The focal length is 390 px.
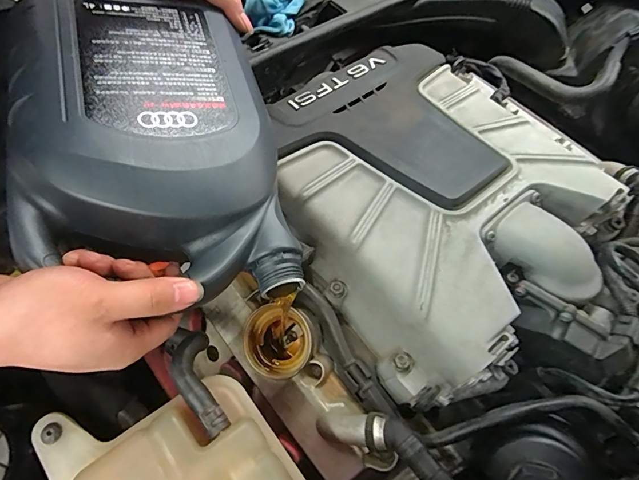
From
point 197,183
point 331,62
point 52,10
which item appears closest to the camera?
point 197,183

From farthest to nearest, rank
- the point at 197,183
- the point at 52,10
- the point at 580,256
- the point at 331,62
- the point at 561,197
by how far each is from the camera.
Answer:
the point at 331,62 → the point at 561,197 → the point at 580,256 → the point at 52,10 → the point at 197,183

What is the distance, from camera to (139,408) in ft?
1.29

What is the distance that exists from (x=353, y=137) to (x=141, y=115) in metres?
0.24

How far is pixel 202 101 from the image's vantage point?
0.31 metres

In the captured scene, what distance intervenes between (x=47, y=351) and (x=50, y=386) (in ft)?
0.78

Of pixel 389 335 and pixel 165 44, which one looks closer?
pixel 165 44

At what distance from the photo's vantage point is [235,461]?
24.9 cm

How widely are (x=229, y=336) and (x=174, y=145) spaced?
0.21 metres

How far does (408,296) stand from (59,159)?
29.9 cm

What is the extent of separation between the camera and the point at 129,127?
0.27 meters

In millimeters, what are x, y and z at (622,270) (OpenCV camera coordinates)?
(275, 28, 390)

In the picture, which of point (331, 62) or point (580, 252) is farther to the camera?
point (331, 62)

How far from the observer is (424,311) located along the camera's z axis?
0.36m

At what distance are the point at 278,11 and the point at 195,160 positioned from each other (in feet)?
1.38

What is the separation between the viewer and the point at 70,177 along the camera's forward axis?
24.8 cm

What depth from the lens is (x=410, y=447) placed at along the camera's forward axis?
0.33 metres

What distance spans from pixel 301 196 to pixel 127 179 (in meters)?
0.19

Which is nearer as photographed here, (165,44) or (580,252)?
(165,44)

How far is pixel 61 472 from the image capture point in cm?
25.0

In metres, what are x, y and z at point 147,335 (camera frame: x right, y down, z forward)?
(-0.117, 0.065, 0.255)

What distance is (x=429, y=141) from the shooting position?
0.45 meters

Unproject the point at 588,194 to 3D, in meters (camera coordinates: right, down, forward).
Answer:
(0.269, -0.046, 0.427)
